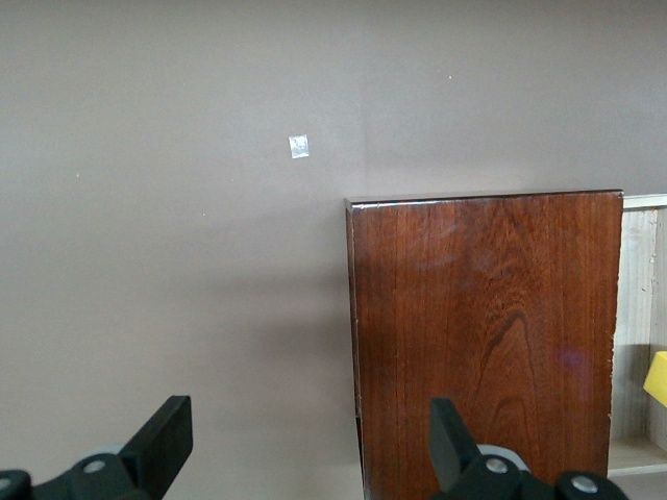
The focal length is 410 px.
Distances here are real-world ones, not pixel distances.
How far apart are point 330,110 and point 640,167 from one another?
0.455 metres

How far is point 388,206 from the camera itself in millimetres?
371

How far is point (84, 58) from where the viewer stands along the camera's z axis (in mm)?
538

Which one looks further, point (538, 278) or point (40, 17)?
point (40, 17)

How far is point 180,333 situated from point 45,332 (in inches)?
7.91

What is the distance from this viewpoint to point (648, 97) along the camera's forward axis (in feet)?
1.856

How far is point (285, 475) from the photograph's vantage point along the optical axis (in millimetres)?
640

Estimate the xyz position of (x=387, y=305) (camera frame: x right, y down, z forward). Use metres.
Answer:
(0.048, 0.049, 0.385)

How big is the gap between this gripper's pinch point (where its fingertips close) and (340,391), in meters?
0.479

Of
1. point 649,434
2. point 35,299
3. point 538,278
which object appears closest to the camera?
point 538,278

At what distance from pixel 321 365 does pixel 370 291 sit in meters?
0.272

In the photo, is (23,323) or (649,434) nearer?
(649,434)

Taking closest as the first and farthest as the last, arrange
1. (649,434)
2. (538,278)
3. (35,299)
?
1. (538,278)
2. (649,434)
3. (35,299)

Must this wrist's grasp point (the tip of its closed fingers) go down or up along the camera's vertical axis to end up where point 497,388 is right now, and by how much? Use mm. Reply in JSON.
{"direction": "down", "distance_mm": 71}

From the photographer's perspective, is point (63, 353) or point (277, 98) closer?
point (277, 98)

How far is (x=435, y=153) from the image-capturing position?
570 mm

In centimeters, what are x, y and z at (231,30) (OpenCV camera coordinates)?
(-14.0, -30.0, 53.7)

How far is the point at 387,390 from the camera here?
39.8 centimetres

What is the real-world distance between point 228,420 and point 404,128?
20.07 inches

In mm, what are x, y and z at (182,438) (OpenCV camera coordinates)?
(-56, 66, 145)

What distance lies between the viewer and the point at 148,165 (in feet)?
1.842

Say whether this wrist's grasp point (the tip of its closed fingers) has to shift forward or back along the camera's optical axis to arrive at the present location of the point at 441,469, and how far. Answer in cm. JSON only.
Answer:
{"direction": "back", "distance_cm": 3.7}

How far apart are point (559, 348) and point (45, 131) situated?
2.271 feet

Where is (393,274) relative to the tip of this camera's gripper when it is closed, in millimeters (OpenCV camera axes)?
(64, -43, 216)

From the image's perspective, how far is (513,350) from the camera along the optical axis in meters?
0.396

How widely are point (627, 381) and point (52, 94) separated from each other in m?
0.846

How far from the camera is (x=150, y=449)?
0.119 meters
